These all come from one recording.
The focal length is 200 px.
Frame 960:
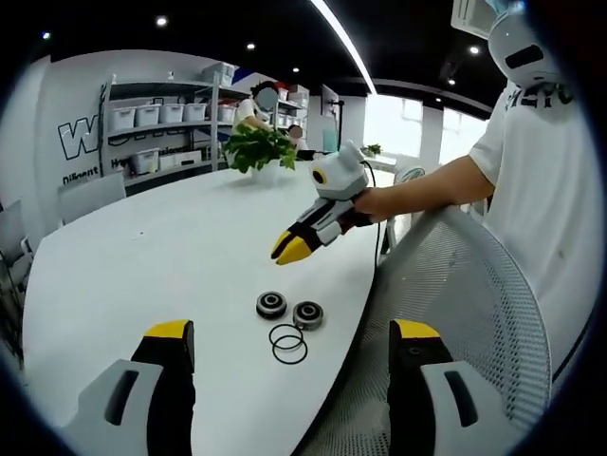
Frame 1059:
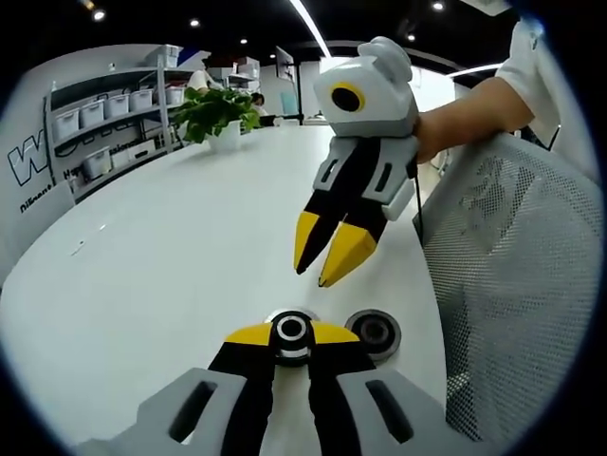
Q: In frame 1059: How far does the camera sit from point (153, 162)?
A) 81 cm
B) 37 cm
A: A)
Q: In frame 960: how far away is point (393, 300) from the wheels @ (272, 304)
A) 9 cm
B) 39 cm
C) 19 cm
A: C)
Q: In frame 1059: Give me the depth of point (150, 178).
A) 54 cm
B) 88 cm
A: A)
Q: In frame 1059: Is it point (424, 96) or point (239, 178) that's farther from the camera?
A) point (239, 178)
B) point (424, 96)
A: B)
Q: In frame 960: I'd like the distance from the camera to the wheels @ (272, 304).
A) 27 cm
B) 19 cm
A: A)
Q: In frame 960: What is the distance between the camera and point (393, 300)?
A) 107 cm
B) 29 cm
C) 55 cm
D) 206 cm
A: B)
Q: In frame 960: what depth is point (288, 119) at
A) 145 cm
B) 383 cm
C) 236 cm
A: B)
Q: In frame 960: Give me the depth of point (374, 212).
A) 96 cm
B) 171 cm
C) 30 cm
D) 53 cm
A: C)
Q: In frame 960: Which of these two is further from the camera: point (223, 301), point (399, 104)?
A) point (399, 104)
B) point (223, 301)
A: A)
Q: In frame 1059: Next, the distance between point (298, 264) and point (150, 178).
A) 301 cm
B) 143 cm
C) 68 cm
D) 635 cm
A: C)
